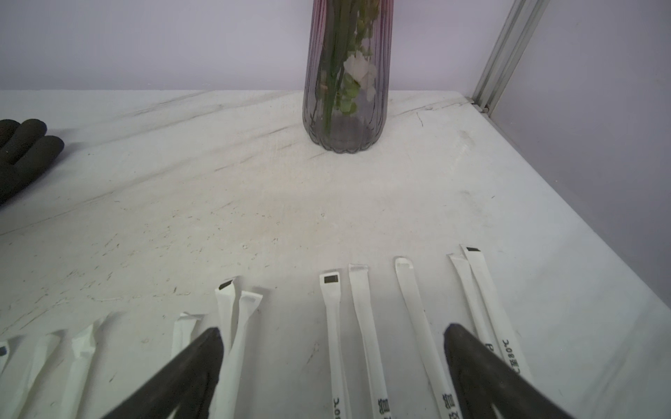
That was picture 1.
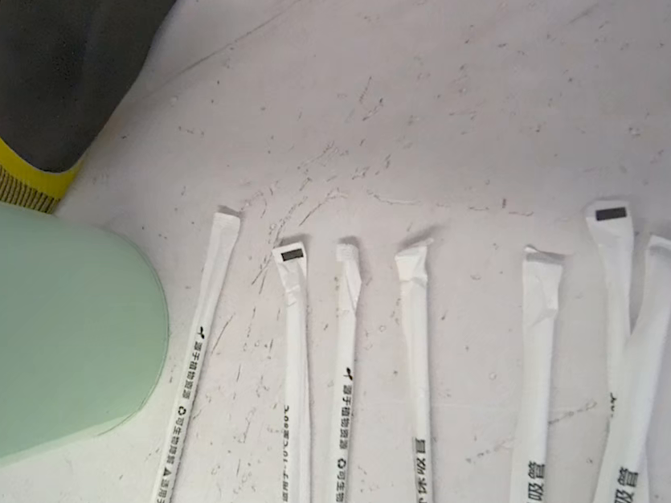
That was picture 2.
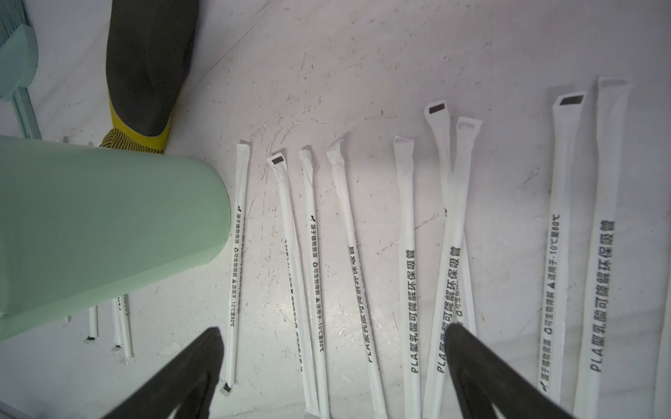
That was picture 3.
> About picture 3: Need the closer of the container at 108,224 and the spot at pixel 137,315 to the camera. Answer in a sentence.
Checking the container at 108,224 against the spot at pixel 137,315, the one with less depth is the container at 108,224.
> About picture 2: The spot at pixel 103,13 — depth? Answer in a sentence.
The spot at pixel 103,13 has a depth from the camera of 24.7 cm.
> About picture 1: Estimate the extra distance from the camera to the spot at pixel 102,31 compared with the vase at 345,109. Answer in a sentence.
Seen from the camera, the spot at pixel 102,31 lies further off than the vase at 345,109 by about 8.2 cm.
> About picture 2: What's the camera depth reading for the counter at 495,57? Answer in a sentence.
The counter at 495,57 appears at a camera distance of 25.4 cm.
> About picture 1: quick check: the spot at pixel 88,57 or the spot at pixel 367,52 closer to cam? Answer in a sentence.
Of the spot at pixel 88,57 and the spot at pixel 367,52, nearest the camera position is the spot at pixel 367,52.
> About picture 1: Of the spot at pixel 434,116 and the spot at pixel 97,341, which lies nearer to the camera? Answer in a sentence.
Between the spot at pixel 434,116 and the spot at pixel 97,341, the one that comes first in depth is the spot at pixel 97,341.
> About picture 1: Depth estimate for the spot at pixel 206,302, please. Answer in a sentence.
Along the camera's viewing axis, the spot at pixel 206,302 is 16.6 cm out.
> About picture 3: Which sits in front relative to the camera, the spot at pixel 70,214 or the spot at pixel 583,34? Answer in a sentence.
For the spot at pixel 70,214 versus the spot at pixel 583,34, closer to the camera is the spot at pixel 70,214.
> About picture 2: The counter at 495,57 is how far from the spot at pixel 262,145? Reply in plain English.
Straight-line distance, the spot at pixel 262,145 to the counter at 495,57: 11.0 cm.
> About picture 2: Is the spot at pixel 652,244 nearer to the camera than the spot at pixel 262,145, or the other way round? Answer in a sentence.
In the comparison between the spot at pixel 262,145 and the spot at pixel 652,244, the closer to the camera is the spot at pixel 652,244.
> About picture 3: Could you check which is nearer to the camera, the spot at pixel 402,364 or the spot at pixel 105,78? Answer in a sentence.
Checking the spot at pixel 402,364 against the spot at pixel 105,78, the one with less depth is the spot at pixel 402,364.
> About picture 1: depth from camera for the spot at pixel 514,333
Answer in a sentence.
Seen from the camera, the spot at pixel 514,333 lies at a depth of 16.3 cm.
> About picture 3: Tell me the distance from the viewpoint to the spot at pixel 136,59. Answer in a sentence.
Seen from the camera, the spot at pixel 136,59 lies at a depth of 22.9 cm.
